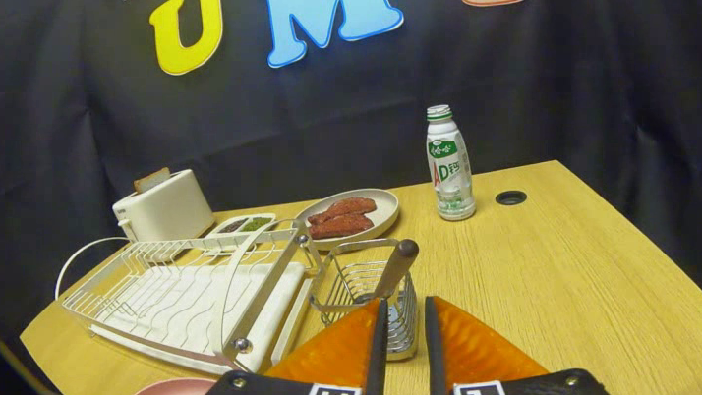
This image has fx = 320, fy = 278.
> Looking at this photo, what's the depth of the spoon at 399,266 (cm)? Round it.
About 17cm
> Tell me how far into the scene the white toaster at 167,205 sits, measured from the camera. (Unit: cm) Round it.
About 63cm
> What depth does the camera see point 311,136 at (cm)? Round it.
About 75cm
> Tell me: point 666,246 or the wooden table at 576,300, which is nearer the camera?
The wooden table at 576,300
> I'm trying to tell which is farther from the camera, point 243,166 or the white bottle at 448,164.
Point 243,166
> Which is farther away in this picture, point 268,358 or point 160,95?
Point 160,95
